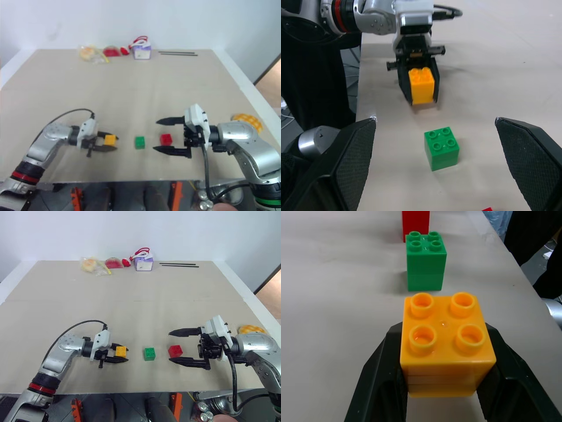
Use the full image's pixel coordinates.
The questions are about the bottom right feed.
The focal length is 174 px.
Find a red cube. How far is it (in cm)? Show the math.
Pixel: (416, 224)
Endpoints: (402, 226), (428, 226)
Span in the image = 428 - 402 = 26 px
Real span ≈ 3.0 cm
Distance = focal length × real span / span in the image = 174 × 3.0 / 26 = 20.1 cm
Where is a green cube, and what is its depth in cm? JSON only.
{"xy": [426, 261], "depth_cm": 13.6}
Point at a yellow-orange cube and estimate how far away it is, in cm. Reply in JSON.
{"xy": [446, 345], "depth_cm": 6.4}
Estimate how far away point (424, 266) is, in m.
0.140
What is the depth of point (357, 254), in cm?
19.1
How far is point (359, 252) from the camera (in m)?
0.193
